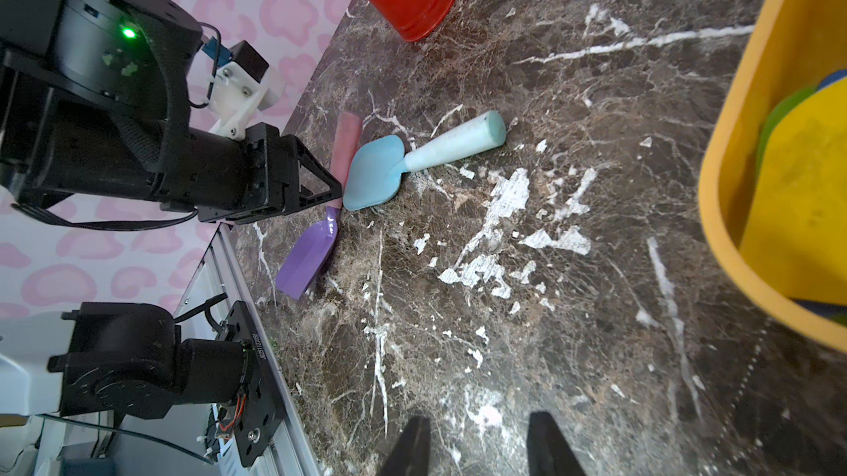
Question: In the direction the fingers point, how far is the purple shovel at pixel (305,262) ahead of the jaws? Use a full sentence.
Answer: Along the tool axis, the purple shovel at pixel (305,262) sits beyond the tool tip by 250 millimeters.

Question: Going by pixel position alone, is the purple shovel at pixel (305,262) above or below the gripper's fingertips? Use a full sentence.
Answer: The purple shovel at pixel (305,262) appears above the gripper's fingertips in the camera image.

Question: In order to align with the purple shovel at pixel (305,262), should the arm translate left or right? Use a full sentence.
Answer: With respect to the fingers, the purple shovel at pixel (305,262) is located on the left.

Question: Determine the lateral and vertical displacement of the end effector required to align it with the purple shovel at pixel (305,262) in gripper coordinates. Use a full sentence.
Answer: The sideways and vertical offset from the gripper's axis to the purple shovel at pixel (305,262) is 182 millimeters to the left and 88 millimeters down.

